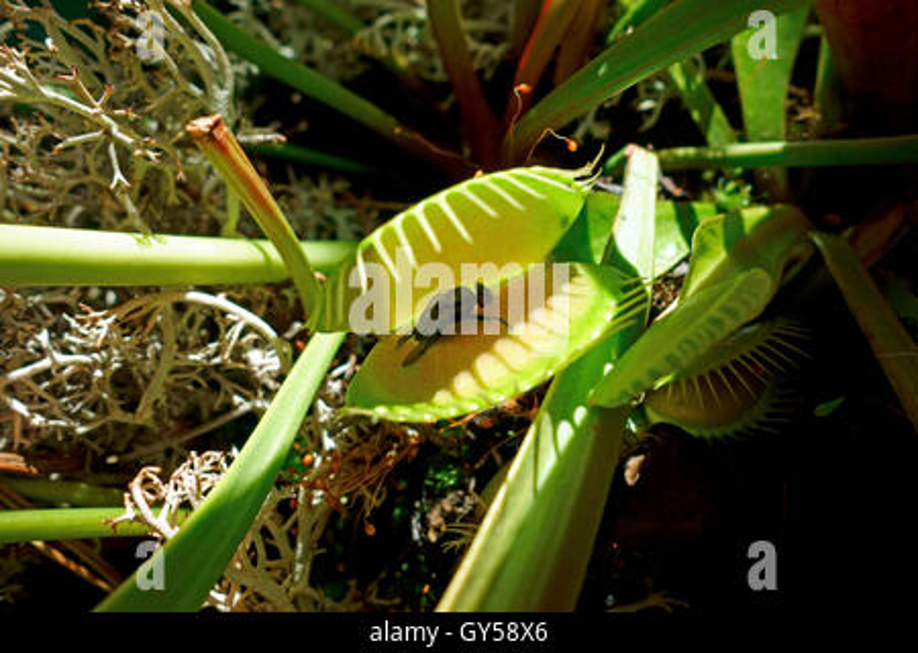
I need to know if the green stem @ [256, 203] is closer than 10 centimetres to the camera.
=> yes
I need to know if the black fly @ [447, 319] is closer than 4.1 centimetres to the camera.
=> no
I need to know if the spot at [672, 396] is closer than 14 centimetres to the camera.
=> yes
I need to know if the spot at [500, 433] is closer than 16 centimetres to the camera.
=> yes
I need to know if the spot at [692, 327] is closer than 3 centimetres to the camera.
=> no
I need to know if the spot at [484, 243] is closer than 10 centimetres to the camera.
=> yes
